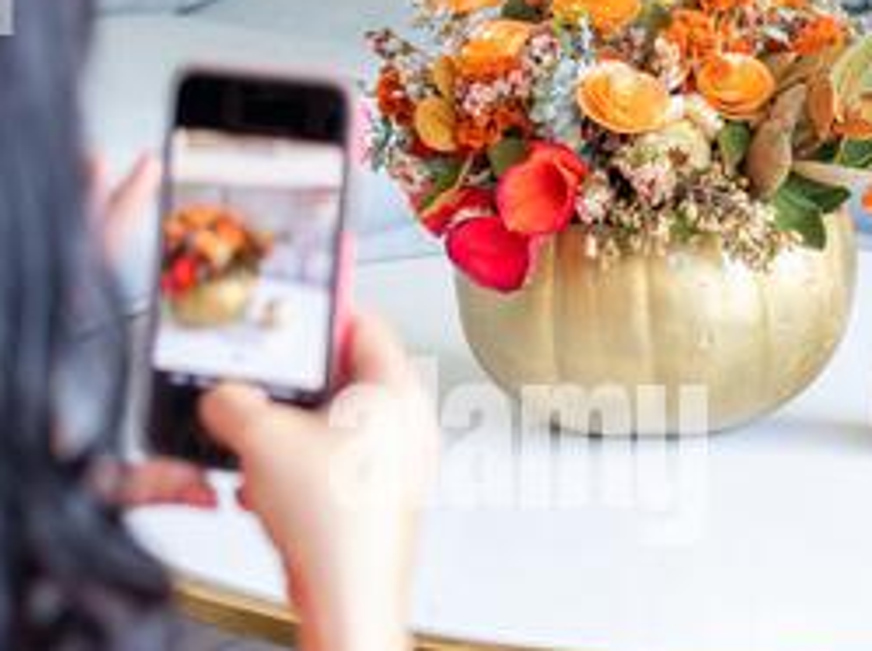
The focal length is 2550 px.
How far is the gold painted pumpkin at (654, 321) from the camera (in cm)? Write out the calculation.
Endpoints: (464, 336), (852, 308)
True size: about 27.3 cm
Size in pixels = sqrt((852 - 464)^2 + (336 - 308)^2) = 389 px
Distance from the camera = focal length * true size / size in pixels = 2550 * 27.3 / 389 = 179.0 cm
